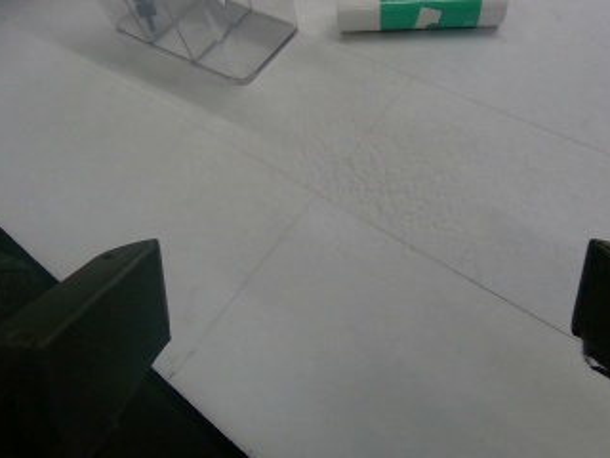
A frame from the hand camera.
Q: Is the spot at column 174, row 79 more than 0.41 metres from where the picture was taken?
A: no
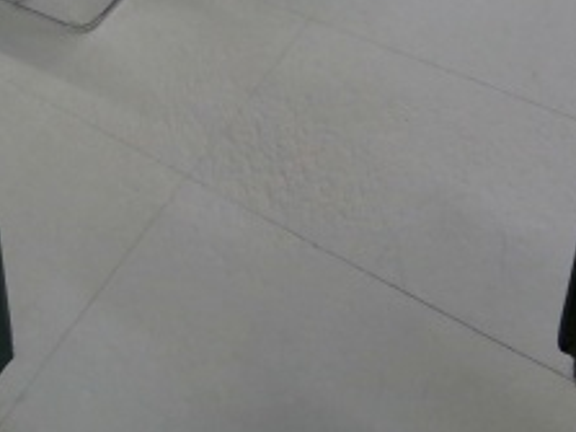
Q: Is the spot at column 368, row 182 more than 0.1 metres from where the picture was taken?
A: yes
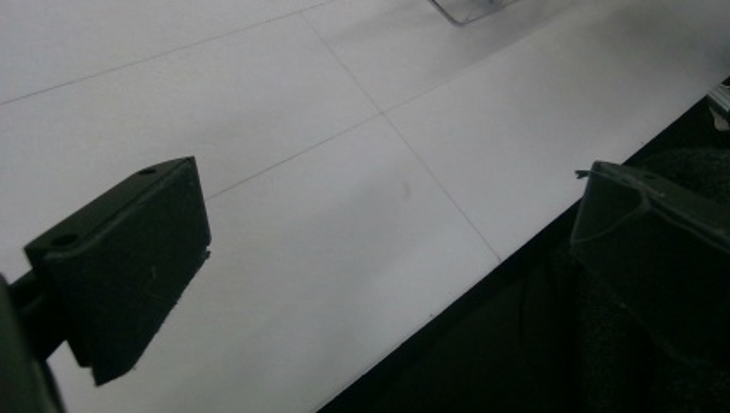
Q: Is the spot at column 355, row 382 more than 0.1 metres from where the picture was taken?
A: yes
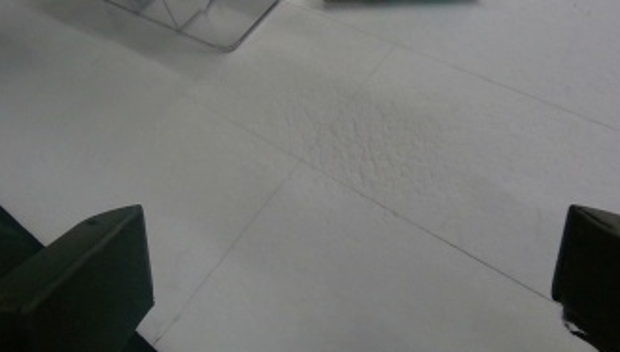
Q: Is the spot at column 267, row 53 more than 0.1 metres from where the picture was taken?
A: yes
